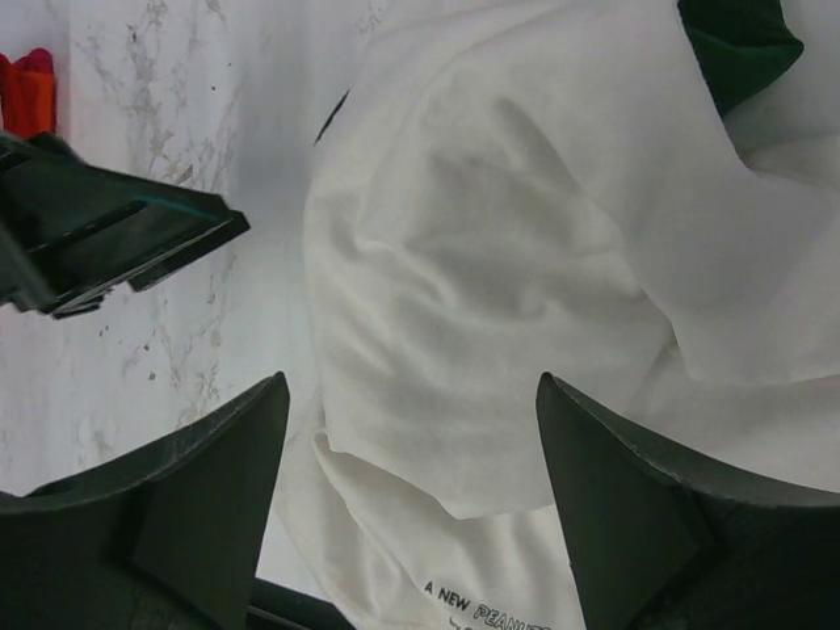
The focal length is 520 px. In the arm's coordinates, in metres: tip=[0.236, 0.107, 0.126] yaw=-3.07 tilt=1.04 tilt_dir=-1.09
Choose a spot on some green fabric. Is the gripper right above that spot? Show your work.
Green fabric: at (744, 45)
Spot straight below the gripper: (505, 375)
Offset right in the image ~ 0.084 m
Offset up in the image ~ 0.113 m
Image right, in the arm's axes = (cos(yaw), sin(yaw)) = (cos(-3.07), sin(-3.07)) = (-0.997, -0.072)
Image up, in the arm's axes = (-sin(yaw), cos(yaw)) = (0.072, -0.997)
Move = offset right * image right + offset up * image up = 0.084 * (-0.997, -0.072) + 0.113 * (0.072, -0.997) = (-0.076, -0.119) m
New position = tip + move = (0.236, 0.107) + (-0.076, -0.119) = (0.160, -0.012) m
Length of the move = sqrt((-0.076)**2 + (-0.119)**2) = 0.141 m
Lined up (within 0.02 m)? 0.141 >= 0.02, so no
